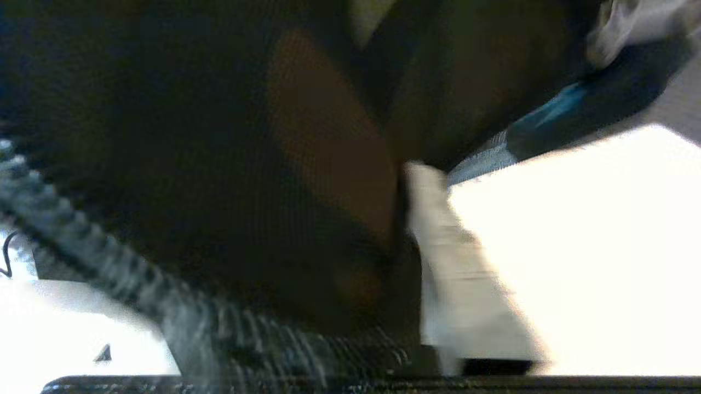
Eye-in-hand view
Q: Say the depth of the spot at (x=660, y=213).
A: Around 27.7 cm.
Q: Say the depth of the spot at (x=615, y=210).
A: About 30.2 cm.
Q: Range to the spot at (x=547, y=183)?
A: Roughly 34.0 cm from the viewpoint.
Q: Range to the spot at (x=527, y=199)?
A: The camera is 36.2 cm from the spot at (x=527, y=199).
Q: In the actual world, the spot at (x=660, y=213) is how far from the spot at (x=527, y=199)?
A: Roughly 10.6 cm in a straight line.
